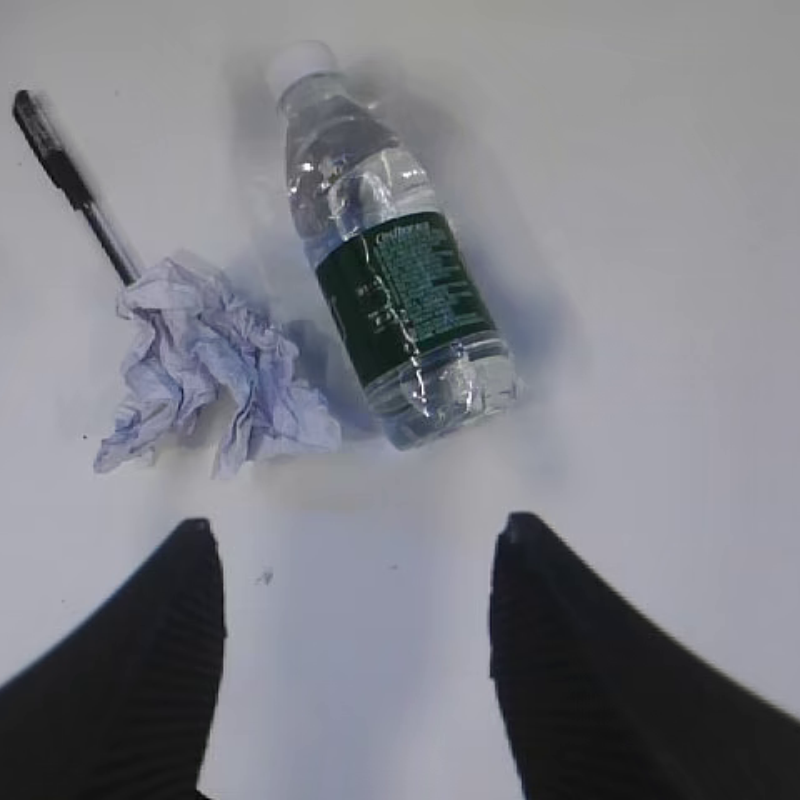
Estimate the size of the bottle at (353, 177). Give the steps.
True span ≈ 17.8 cm
Endpoints: (297, 43), (459, 427)
Apparent span = √((459 - 297)² + (427 - 43)²) = 417 px
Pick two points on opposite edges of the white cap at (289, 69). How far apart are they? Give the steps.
True span ≈ 2.9 cm
Endpoints: (267, 81), (328, 50)
Apparent span = √((328 - 267)² + (81 - 50)²) = 68 px
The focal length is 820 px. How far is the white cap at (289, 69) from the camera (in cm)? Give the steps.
Depth = focal length · true span / apparent span = 820 · 2.9 / 68 = 35.0 cm
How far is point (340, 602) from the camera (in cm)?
35.6
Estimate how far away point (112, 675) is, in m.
0.078
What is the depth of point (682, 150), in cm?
36.4
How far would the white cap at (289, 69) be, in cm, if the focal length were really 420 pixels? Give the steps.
Depth = focal length · true span / apparent span = 420 · 2.9 / 68 = 17.9 cm
